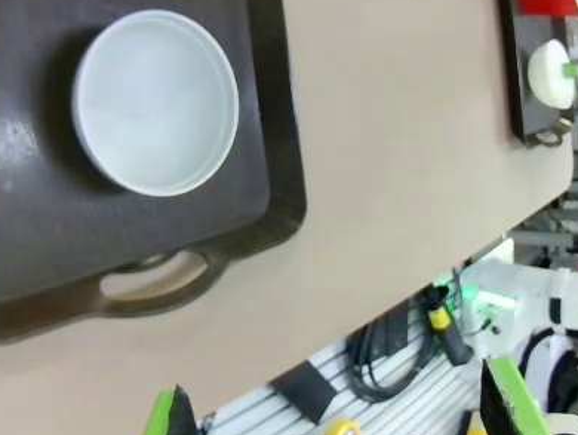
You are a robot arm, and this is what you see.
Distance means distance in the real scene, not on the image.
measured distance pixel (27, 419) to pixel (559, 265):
192.3 cm
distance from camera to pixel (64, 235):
34.8 cm
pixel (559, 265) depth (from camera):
183.9 cm
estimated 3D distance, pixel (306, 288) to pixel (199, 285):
14.3 cm
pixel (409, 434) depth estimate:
91.4 cm
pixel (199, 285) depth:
39.9 cm
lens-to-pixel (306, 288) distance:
51.4 cm
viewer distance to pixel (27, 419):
33.1 cm
